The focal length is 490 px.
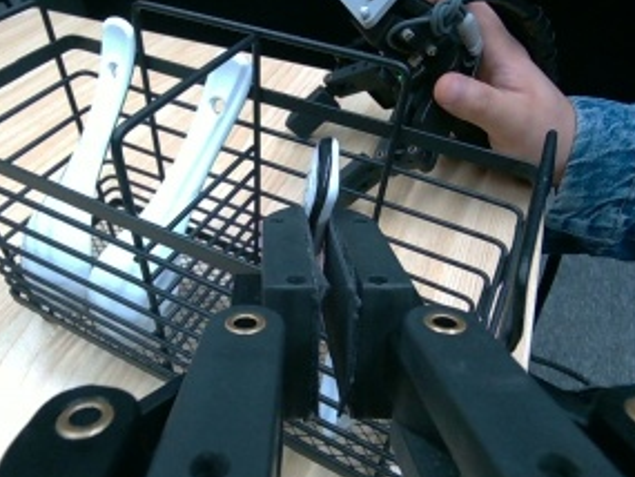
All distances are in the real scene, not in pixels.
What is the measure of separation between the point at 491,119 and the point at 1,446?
306 millimetres

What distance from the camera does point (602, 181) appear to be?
1.039 ft

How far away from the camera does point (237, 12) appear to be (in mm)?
1127

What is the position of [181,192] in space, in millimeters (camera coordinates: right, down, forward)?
(-54, -18, 188)

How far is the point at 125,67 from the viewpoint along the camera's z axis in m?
0.195

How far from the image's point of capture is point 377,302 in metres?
0.082

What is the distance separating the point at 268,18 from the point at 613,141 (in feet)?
3.076

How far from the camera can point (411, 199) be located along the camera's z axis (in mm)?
346

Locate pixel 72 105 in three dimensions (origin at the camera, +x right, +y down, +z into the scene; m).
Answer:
(-0.118, -0.064, 0.223)

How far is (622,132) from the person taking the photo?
31.1 cm

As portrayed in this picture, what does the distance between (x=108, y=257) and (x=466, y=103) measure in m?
0.209

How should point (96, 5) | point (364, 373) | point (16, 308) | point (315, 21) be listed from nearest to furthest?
point (364, 373) → point (16, 308) → point (315, 21) → point (96, 5)

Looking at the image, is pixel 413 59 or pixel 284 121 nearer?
pixel 413 59

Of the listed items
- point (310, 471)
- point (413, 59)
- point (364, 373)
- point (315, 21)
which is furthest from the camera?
point (315, 21)

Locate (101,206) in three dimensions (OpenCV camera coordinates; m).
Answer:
(-0.061, -0.009, 0.132)

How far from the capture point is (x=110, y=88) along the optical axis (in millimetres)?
198

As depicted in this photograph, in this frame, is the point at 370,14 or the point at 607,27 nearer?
the point at 370,14

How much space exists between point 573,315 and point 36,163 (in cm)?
117.2

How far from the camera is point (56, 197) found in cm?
13.8

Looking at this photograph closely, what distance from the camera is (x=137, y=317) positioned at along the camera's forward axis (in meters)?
0.200

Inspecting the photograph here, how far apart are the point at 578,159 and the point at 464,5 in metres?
0.121

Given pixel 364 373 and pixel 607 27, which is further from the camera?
pixel 607 27

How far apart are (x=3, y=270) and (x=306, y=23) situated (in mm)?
964
